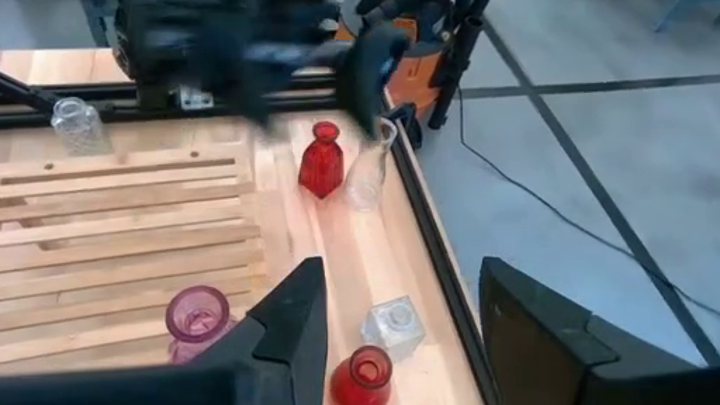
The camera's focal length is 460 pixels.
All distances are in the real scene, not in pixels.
1. Can you estimate how far point 59,28 is from point 4,172? Tell me briefly.
From point 4,172 to point 59,28 it is 202.5 cm.
2. Give the depth of point 4,172 relative to the camera. Tell me briefly.
The photo places point 4,172 at a depth of 44.5 cm.
3. What's the range from the camera to point 449,38? Tell me briefly.
Measured from the camera, point 449,38 is 166.1 cm away.
4. What's the range from the camera to point 454,367? Tell me briefly.
The photo places point 454,367 at a depth of 57.0 cm.
5. What's the distance to point 467,349 from the camera position? Tell me briefly.
The camera depth at point 467,349 is 58.3 cm.
6. the depth at point 446,338? Tell me briefly.
The camera depth at point 446,338 is 59.1 cm.
7. How far from the camera would you say point 59,28 is? Tell me briefly.
Along the camera's viewing axis, point 59,28 is 204.0 cm out.
8. Find the depth of point 101,86. Tell me briefly.
From the lens, point 101,86 is about 74.0 cm away.
